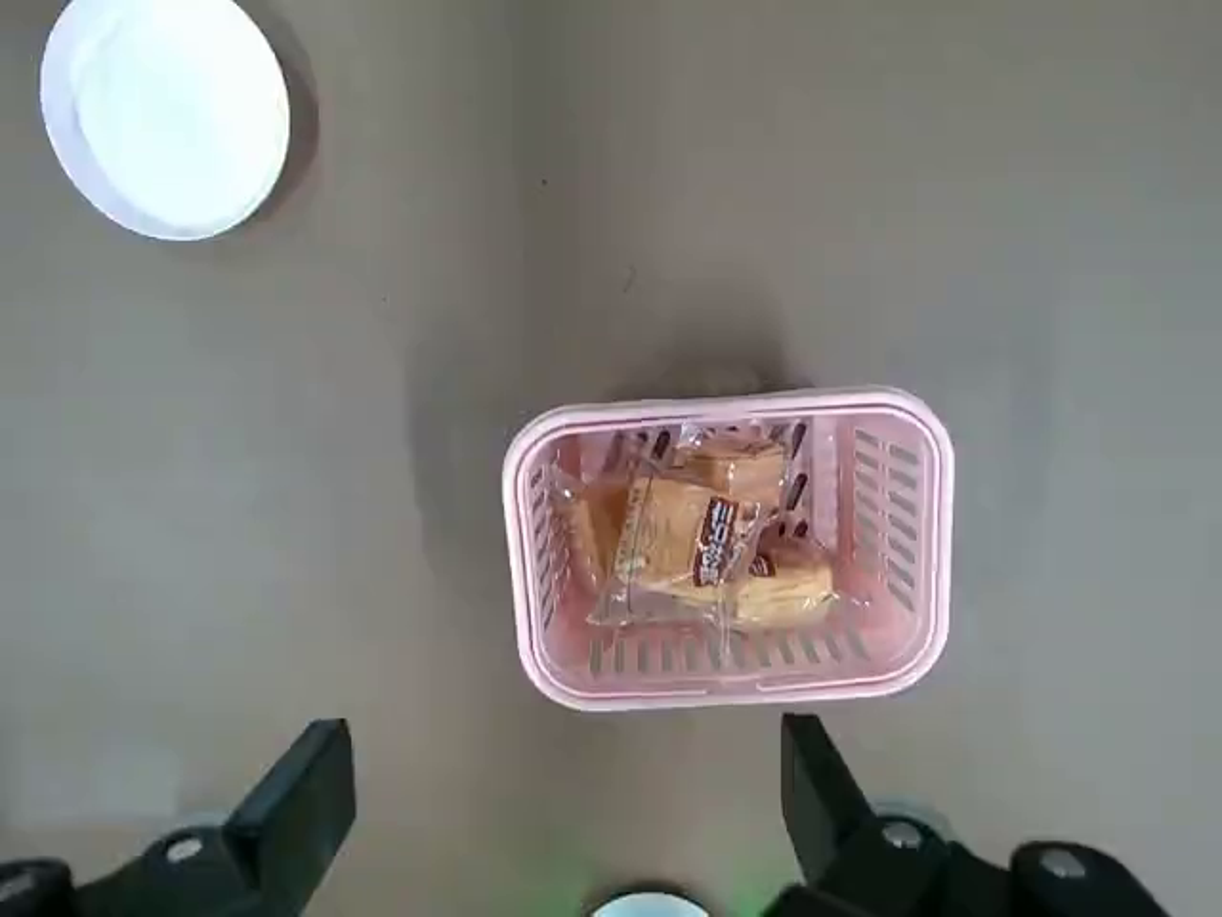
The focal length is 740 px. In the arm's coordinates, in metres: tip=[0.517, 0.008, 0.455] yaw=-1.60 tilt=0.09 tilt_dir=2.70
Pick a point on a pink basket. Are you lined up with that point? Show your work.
Pink basket: pixel (871, 453)
Going straight down, the gripper lands at: (623, 421)
Gap right in the picture: about 0.180 m
Gap up in the picture: about -0.016 m
Picture right, in the arm's axes = (cos(yaw), sin(yaw)) = (cos(-1.60), sin(-1.60)) = (-0.029, -1.000)
Picture up, in the arm's axes = (-sin(yaw), cos(yaw)) = (1.000, -0.029)
Move = gap right * picture right + gap up * picture up = 0.180 * (-0.029, -1.000) + (-0.016) * (1.000, -0.029) = (-0.021, -0.180) m
New position = tip + move = (0.517, 0.008) + (-0.021, -0.180) = (0.496, -0.172) m
Length of the move = sqrt((-0.021)^2 + (-0.180)^2) = 0.181 m
Lined up (within 0.02 m)? 0.181 >= 0.02, so no
